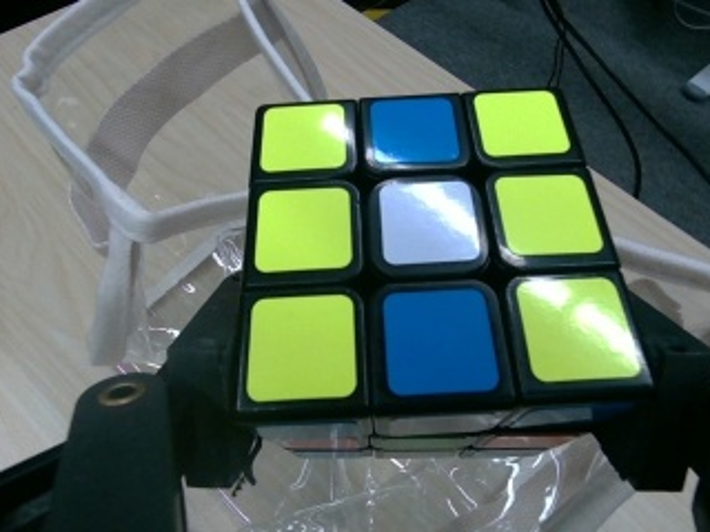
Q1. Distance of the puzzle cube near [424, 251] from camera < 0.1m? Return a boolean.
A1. True

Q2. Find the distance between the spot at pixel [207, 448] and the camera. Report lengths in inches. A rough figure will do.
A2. ~3in.

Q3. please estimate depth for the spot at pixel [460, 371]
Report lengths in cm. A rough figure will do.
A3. ~6cm.

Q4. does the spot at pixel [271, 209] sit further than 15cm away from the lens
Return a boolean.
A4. False

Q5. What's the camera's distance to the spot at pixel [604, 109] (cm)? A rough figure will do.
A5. ~135cm.

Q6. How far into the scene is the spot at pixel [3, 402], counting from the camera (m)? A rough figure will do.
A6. ~0.29m.

